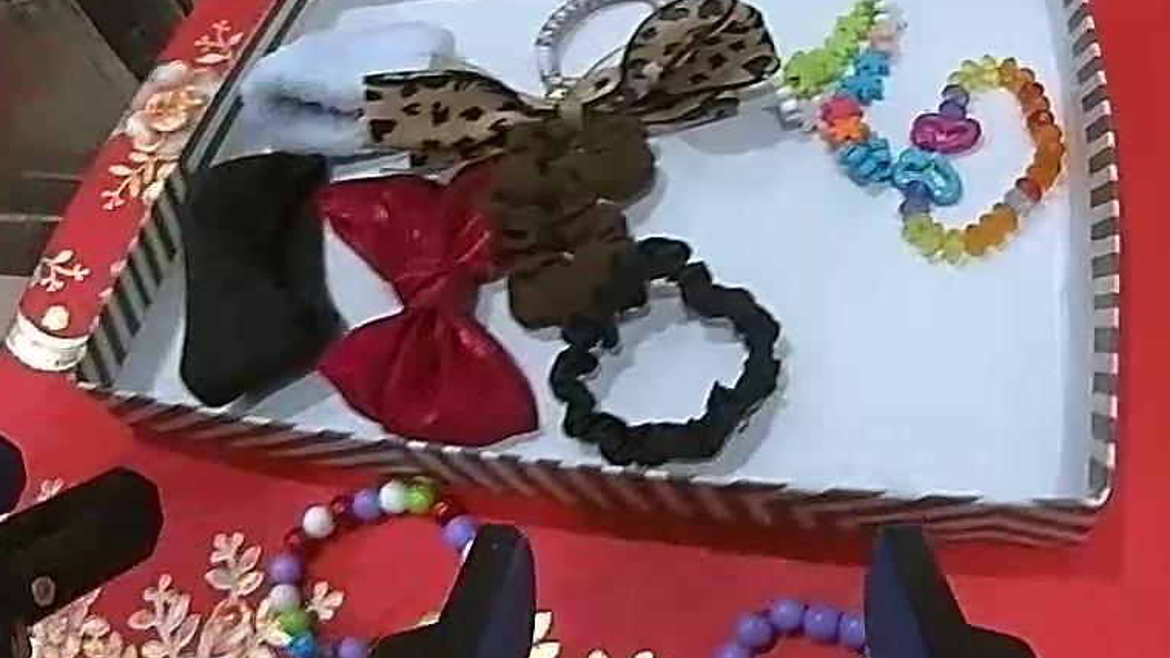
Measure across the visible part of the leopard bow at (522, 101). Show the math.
Actual span ≈ 13.5 cm
Edge pixels: (370, 141), (769, 38)
Apparent span = √((769 - 370)² + (141 - 38)²) = 412 px
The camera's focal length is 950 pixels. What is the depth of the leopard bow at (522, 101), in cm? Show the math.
Depth = focal length · actual span / apparent span = 950 · 13.5 / 412 = 31.1 cm
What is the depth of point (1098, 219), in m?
0.245
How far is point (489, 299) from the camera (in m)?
0.305
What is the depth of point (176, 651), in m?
0.262
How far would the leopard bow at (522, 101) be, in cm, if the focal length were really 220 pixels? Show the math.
Depth = focal length · actual span / apparent span = 220 · 13.5 / 412 = 7.2 cm
